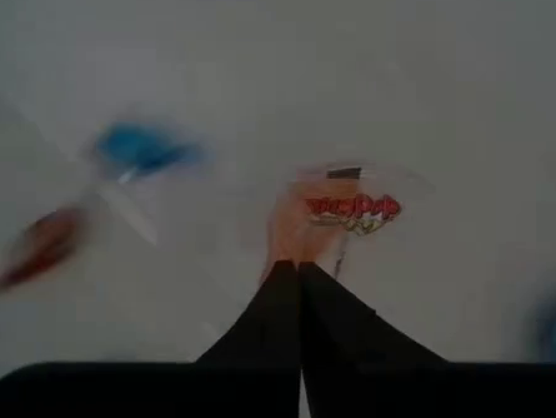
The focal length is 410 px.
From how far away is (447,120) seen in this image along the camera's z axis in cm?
16.0

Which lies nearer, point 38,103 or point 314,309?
point 314,309

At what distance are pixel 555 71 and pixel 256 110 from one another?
114mm

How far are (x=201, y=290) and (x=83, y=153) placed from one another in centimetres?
7.5

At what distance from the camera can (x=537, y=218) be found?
0.17 meters

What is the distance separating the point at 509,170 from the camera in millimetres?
162

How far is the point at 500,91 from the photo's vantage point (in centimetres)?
15.8

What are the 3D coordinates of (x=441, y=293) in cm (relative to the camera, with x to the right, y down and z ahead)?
(6.7, 3.5, 17.0)

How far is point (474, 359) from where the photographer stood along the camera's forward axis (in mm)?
174

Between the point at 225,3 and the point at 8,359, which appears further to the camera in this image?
the point at 8,359

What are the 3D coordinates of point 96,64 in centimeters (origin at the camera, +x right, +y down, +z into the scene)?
(-7.2, -5.7, 15.7)

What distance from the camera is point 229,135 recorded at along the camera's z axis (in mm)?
161

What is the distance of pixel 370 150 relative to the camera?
0.530 ft

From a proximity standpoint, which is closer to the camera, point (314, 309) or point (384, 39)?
point (314, 309)

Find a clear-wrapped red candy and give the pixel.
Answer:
(346, 213)

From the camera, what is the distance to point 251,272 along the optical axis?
0.17 m

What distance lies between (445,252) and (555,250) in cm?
4.3

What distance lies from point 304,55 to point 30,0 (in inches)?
4.29
